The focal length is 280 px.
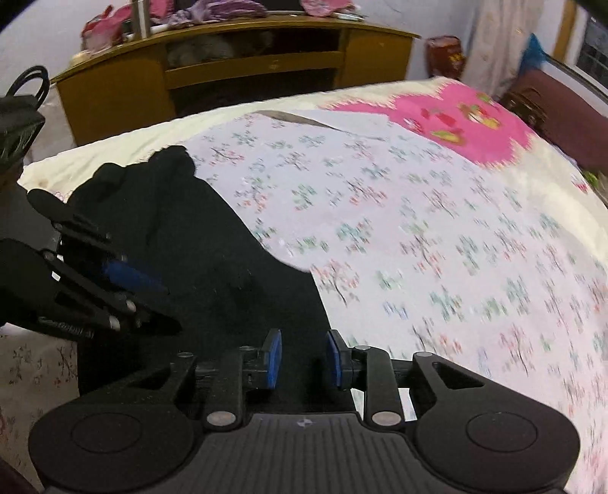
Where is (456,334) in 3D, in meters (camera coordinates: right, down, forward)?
(0.141, 0.063, 0.233)

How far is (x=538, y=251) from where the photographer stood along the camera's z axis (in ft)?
0.988

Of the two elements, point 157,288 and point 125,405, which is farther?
point 157,288

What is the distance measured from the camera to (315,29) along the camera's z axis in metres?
0.722

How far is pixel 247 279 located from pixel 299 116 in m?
0.356

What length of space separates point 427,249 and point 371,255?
0.223 ft

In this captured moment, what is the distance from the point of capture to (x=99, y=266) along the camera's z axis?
6.63 inches

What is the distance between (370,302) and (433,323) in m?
0.064

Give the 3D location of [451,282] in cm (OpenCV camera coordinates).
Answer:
(15.2, 1.5, 26.8)

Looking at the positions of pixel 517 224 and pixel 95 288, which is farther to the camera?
pixel 517 224

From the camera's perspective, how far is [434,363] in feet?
0.264

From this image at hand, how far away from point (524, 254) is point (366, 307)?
9.88 inches

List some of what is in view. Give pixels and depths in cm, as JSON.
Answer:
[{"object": "wooden cabinet", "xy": [236, 72], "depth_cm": 70.9}, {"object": "pants", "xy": [198, 243], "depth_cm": 26.0}]

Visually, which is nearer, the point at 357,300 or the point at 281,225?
the point at 357,300

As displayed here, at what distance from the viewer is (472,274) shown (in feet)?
0.899

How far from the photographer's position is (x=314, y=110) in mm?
461

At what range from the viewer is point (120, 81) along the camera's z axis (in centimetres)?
55.7

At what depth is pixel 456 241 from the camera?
301mm
